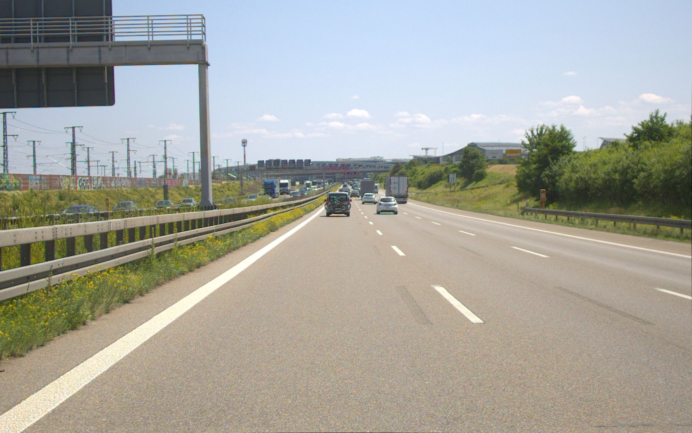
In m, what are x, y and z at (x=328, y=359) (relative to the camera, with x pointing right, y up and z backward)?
(-0.15, -1.42, -11.99)

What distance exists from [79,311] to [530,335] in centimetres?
510

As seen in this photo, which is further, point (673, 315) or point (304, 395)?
point (673, 315)

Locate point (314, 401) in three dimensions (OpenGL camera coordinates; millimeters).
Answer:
(-223, -1432, -9438)

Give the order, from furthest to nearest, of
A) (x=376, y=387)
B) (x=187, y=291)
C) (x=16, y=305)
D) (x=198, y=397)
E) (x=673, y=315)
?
(x=187, y=291), (x=673, y=315), (x=16, y=305), (x=376, y=387), (x=198, y=397)

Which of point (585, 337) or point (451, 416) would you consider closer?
point (451, 416)

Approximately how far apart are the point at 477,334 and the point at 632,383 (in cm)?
371

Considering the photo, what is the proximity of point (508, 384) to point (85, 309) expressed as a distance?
576 centimetres

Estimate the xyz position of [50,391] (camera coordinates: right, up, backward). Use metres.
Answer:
(-2.32, -1.41, -9.76)

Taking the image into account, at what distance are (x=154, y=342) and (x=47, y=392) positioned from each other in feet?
11.0

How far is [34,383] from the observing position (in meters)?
10.2

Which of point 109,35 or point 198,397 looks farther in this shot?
point 109,35

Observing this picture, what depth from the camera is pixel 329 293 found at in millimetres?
19803

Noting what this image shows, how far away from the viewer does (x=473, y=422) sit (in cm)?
850

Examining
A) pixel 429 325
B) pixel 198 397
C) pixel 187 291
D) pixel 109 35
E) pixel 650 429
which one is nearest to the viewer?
pixel 650 429

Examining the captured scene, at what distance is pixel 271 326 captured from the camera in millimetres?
14870

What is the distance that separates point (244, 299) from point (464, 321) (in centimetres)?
430

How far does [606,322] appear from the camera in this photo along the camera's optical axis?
1556cm

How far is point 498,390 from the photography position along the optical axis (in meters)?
10.0

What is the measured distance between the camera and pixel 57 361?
1152 centimetres

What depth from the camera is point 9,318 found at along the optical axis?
40.5ft

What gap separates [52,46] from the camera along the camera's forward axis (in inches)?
1873

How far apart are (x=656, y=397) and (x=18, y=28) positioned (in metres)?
42.7
